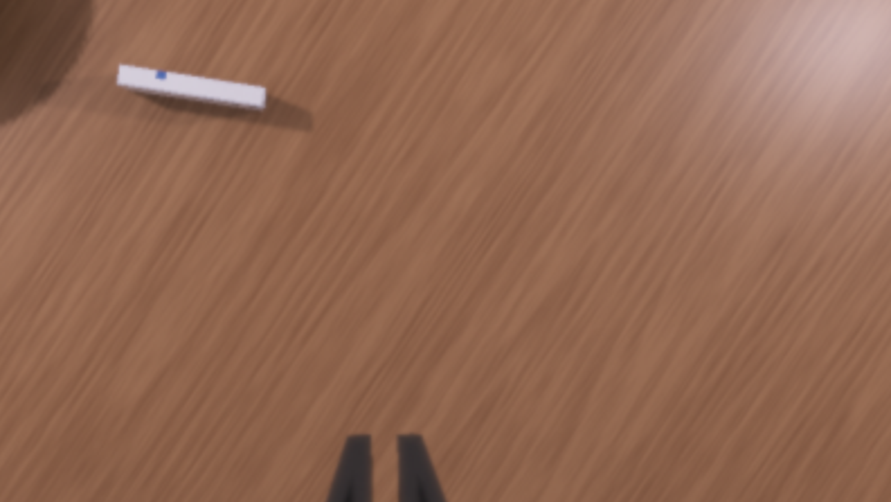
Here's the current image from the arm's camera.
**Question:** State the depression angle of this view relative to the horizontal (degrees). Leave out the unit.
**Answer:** 79

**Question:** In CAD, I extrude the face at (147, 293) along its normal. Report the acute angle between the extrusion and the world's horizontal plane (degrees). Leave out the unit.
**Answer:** 90

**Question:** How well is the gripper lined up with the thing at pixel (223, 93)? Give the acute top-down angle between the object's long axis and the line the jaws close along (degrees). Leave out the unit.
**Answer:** 10

